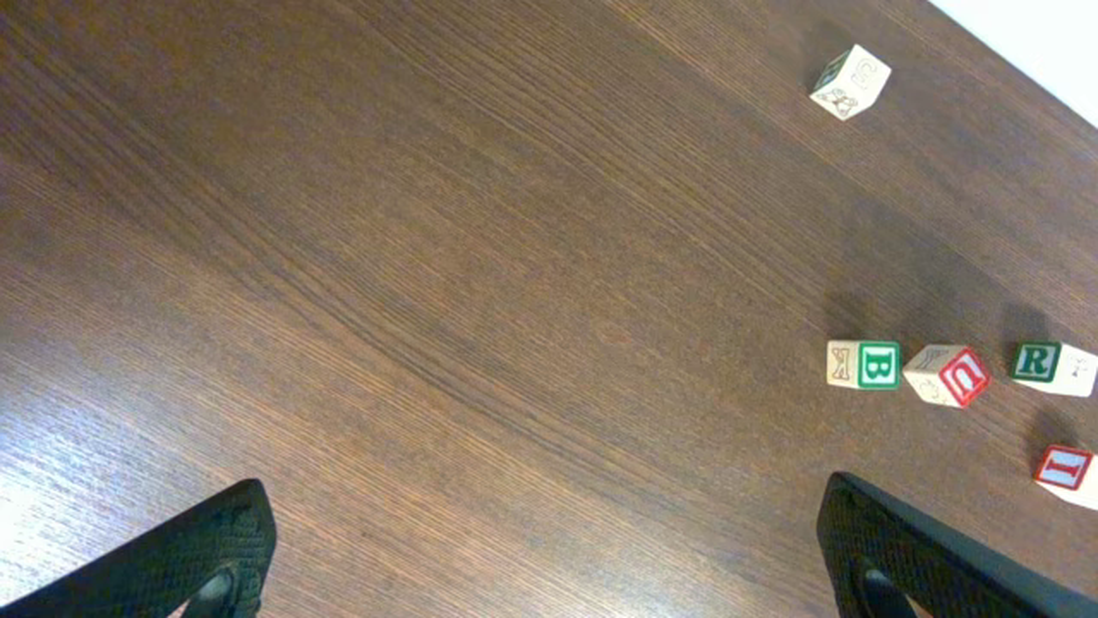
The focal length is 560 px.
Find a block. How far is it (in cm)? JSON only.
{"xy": [848, 88], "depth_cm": 35.8}
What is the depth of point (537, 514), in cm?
34.6
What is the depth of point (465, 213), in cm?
34.5
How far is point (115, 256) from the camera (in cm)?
31.5
